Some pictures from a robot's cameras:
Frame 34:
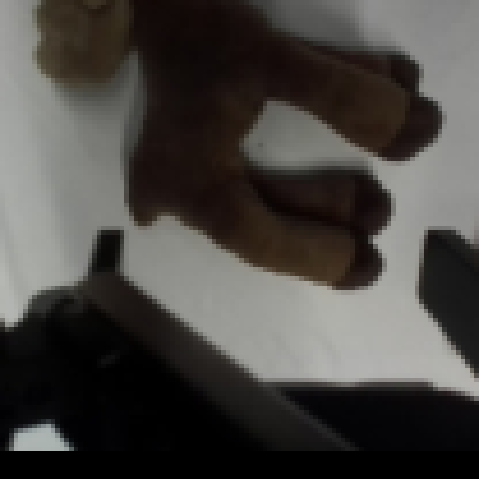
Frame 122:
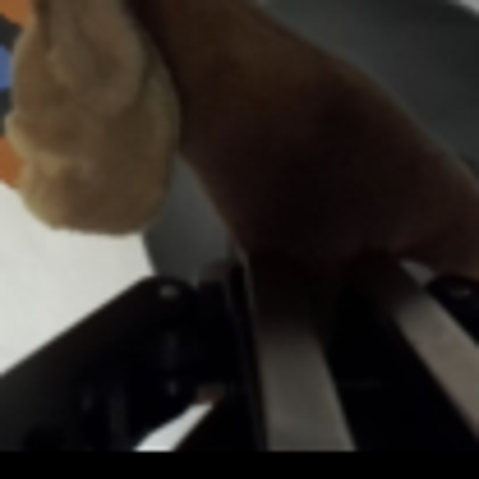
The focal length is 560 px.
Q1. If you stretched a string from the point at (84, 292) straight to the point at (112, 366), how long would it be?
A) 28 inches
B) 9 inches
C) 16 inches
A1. B

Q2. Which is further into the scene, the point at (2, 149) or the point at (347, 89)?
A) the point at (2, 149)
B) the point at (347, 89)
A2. A

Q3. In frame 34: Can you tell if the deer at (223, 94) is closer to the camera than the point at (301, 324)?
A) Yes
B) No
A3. A

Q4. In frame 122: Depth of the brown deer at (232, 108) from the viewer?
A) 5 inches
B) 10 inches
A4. A

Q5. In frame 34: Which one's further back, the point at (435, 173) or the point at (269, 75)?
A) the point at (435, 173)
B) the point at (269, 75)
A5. A

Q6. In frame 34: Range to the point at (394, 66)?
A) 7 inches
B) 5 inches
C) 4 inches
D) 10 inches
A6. D

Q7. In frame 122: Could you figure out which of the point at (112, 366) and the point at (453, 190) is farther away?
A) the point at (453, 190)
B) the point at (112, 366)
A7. A

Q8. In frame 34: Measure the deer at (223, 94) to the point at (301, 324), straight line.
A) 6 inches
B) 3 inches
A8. A

